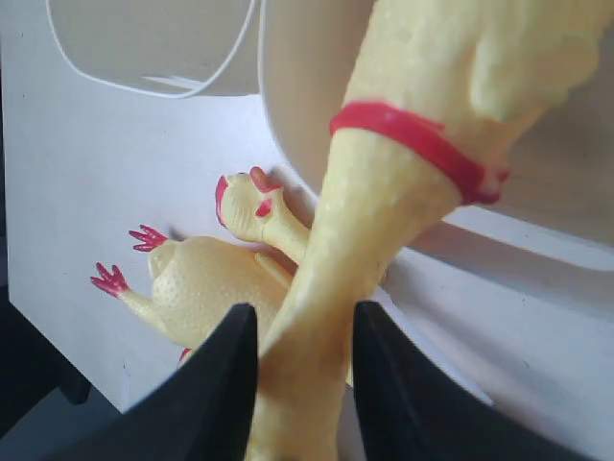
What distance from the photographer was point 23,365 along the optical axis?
963 millimetres

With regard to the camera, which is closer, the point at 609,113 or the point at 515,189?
the point at 609,113

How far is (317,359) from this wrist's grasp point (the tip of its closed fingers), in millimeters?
7

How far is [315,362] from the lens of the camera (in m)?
0.115

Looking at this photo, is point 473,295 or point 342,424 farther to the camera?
point 342,424

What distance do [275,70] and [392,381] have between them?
0.417ft

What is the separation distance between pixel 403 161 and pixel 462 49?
0.029 metres

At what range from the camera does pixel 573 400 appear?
25.5 cm

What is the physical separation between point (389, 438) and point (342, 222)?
0.178 feet

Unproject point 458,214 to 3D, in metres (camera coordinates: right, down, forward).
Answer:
(0.091, 0.002, 0.283)

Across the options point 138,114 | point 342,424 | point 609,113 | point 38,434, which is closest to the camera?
point 609,113

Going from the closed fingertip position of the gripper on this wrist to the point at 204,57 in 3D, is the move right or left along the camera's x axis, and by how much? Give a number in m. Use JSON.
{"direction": "left", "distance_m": 0.068}

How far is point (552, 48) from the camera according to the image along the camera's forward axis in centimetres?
11.1

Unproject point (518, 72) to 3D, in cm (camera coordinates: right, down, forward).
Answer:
(4.9, -3.2, 11.1)

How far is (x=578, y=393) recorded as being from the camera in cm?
25.3

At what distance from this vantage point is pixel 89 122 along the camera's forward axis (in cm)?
55.7

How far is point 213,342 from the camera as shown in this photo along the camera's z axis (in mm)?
95

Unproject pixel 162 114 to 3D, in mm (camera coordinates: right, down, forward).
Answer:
(-139, -93, 460)

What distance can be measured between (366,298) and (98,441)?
7.3 centimetres

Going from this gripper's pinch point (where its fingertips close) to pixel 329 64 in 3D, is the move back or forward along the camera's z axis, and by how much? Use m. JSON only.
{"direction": "forward", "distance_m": 0.069}

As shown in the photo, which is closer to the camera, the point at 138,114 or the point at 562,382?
the point at 562,382

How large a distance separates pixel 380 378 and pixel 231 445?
2.9 cm

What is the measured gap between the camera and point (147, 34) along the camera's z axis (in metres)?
0.302

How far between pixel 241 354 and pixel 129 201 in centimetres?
46.6

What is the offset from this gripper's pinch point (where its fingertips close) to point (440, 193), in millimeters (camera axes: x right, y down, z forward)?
(35, -36, 1)

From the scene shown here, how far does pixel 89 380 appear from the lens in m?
0.654

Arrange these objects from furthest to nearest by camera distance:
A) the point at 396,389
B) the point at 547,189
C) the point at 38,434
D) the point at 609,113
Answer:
the point at 38,434
the point at 547,189
the point at 609,113
the point at 396,389
